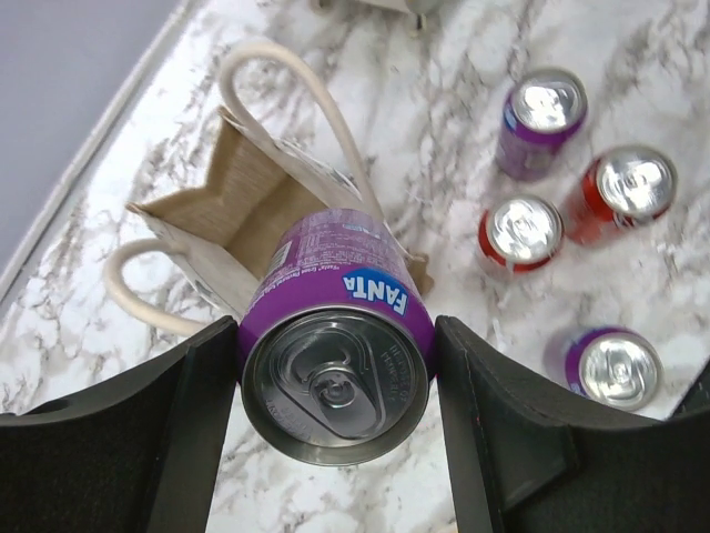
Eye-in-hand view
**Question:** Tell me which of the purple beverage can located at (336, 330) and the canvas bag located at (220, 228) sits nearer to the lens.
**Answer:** The purple beverage can.

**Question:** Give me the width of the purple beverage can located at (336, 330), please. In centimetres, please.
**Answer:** 5.7 centimetres.

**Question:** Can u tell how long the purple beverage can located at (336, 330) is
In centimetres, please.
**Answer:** 9.6 centimetres.

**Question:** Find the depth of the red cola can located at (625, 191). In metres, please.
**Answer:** 0.318 metres.

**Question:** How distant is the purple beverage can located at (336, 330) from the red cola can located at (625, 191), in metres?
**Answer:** 0.293 metres.

